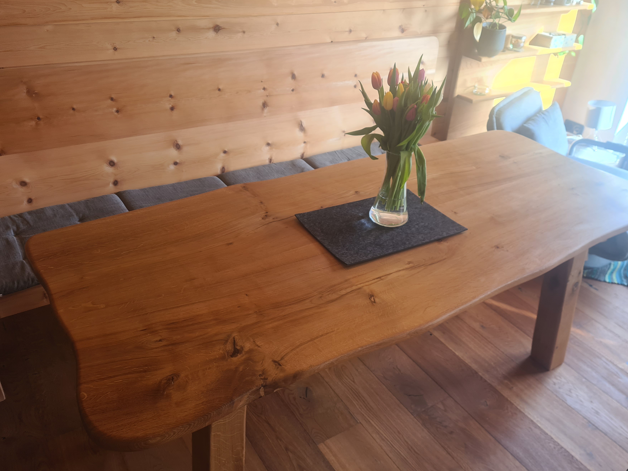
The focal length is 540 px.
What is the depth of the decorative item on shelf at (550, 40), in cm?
340.4
